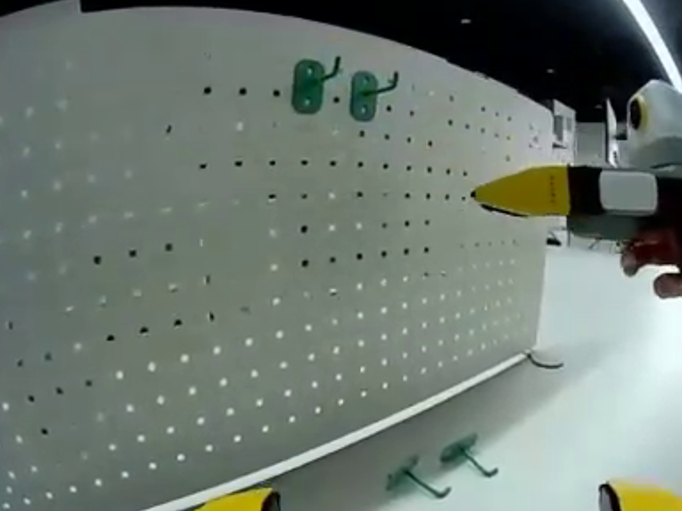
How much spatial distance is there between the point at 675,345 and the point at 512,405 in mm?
424

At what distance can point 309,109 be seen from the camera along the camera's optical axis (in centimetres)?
27.5

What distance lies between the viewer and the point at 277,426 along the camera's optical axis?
0.958ft

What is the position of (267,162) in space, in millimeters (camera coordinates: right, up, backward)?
(-55, 68, -265)

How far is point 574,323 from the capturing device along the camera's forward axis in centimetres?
62.4

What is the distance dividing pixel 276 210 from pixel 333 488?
227 mm

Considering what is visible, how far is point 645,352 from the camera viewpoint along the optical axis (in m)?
0.462

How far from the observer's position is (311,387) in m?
0.307

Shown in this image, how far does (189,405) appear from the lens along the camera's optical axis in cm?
25.0

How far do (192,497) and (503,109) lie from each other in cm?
50.7

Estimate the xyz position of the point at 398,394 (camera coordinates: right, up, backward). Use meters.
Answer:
(0.056, -0.142, -0.363)

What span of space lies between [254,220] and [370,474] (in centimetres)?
22.9

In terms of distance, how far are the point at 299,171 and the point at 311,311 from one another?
0.110 meters

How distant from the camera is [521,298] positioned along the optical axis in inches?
18.37

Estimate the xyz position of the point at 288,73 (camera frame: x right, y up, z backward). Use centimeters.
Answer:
(-4.6, 13.7, -26.1)

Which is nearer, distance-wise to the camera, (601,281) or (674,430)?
(674,430)

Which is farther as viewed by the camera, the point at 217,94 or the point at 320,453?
the point at 320,453

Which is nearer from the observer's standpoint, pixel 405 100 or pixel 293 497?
pixel 293 497

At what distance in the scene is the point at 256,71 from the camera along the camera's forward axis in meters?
0.248

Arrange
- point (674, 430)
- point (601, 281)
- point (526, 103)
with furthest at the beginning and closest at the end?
1. point (601, 281)
2. point (526, 103)
3. point (674, 430)

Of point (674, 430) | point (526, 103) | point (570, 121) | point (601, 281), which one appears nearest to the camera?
point (674, 430)

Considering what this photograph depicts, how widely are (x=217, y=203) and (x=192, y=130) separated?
0.178ft

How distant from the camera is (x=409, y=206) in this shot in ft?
1.112
